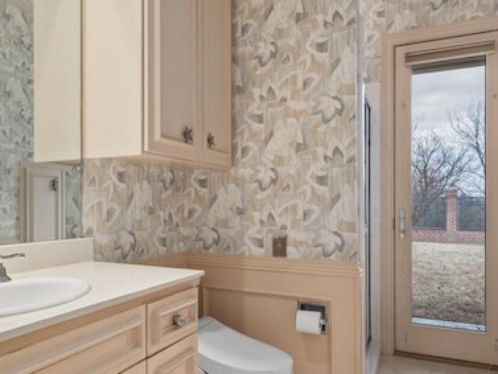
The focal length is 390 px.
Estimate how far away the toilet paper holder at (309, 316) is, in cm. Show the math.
Edges: (311, 302), (311, 334)
True size ≈ 15.7 cm
Size in the image = 334 - 302 = 32 px
Depth = focal length × true size / size in the image = 390 × 15.7 / 32 = 191.3 cm
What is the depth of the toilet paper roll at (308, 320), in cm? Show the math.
Edges: (295, 321), (322, 321)
True size ≈ 13.2 cm
Size in the image = 322 - 295 = 27 px
Depth = focal length × true size / size in the image = 390 × 13.2 / 27 = 190.7 cm
